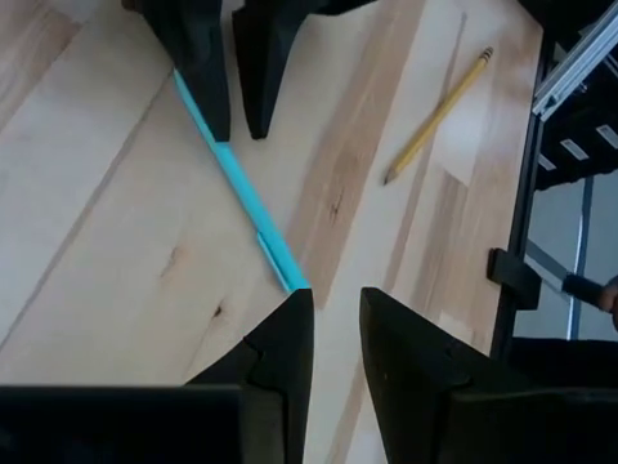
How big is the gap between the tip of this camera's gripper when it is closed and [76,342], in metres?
0.13

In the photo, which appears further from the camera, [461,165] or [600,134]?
[600,134]

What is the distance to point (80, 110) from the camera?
7.73 inches

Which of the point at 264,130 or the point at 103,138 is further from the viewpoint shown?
the point at 264,130

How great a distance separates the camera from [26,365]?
16.6 cm

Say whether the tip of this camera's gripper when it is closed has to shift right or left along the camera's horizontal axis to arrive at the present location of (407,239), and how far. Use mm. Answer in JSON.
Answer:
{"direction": "right", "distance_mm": 59}

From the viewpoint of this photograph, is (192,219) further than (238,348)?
Yes

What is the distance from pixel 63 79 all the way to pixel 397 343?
0.20 m

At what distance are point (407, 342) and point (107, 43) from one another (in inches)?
8.44

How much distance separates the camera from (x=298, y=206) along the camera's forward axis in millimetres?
247

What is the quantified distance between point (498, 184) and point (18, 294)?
1.111 ft

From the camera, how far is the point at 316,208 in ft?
0.83

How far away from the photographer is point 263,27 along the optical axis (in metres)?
0.21

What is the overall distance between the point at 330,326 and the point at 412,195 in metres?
0.12

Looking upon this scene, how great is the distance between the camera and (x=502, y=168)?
35.7cm

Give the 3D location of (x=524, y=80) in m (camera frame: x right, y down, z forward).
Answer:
(0.207, -0.145, 0.403)

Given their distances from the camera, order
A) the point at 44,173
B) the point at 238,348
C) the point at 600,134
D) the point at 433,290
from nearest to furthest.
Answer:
1. the point at 238,348
2. the point at 44,173
3. the point at 433,290
4. the point at 600,134

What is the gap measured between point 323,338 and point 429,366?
178 millimetres

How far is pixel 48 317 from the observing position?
0.570 ft

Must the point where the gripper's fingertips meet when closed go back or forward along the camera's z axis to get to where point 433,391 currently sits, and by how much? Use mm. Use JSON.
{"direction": "back", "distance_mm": 49}

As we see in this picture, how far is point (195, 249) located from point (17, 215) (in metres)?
0.08

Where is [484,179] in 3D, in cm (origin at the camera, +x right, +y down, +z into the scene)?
(14.3, -4.2, 34.1)

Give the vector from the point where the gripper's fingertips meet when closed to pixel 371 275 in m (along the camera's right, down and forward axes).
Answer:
(0.031, 0.007, 0.155)

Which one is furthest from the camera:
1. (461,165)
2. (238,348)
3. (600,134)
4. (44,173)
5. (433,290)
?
(600,134)

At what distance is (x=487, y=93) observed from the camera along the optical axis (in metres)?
0.37

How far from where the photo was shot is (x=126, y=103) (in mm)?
208

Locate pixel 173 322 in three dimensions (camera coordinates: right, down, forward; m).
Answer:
(-0.066, 0.044, 0.199)
